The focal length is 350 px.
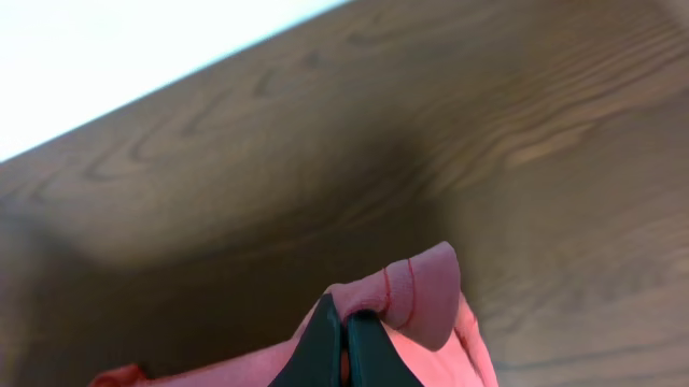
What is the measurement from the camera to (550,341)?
38.1cm

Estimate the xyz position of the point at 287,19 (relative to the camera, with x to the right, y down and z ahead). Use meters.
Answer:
(-0.083, -0.267, 0.539)

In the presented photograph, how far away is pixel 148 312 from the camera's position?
0.506 metres

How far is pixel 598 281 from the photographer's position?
38.3 cm

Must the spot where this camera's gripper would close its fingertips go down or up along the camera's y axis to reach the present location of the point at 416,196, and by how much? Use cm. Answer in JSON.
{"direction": "up", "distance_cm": 2.9}

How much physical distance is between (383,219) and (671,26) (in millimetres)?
426

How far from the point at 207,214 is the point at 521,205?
16.96 inches

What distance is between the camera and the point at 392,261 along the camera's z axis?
442 mm

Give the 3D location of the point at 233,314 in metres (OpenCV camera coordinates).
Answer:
(-0.148, 0.167, 0.475)

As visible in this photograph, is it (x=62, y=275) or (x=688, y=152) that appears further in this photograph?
(x=62, y=275)

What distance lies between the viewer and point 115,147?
59.4 centimetres

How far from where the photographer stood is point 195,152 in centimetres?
55.3

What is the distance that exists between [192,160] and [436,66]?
0.396 m

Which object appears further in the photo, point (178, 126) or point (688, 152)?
point (178, 126)

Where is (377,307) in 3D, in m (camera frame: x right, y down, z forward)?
(0.009, 0.029, 0.086)

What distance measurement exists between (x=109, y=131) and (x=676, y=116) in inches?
32.37

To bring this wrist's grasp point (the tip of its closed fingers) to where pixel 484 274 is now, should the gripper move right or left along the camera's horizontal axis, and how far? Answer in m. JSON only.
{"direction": "right", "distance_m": 0.171}

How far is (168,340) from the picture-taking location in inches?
19.24

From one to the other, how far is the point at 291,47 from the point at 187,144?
0.745ft

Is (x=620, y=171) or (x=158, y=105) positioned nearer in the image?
(x=620, y=171)

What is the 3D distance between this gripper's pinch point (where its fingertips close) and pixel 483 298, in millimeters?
366

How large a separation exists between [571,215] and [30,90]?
75.8cm

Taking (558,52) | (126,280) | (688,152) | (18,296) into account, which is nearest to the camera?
(688,152)

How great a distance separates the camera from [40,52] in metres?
0.459

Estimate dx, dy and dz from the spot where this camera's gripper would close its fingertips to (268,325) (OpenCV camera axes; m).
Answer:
(-0.096, 0.141, 0.365)

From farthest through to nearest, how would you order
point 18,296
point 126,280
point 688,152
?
point 18,296 > point 126,280 > point 688,152

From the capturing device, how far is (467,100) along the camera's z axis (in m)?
0.468
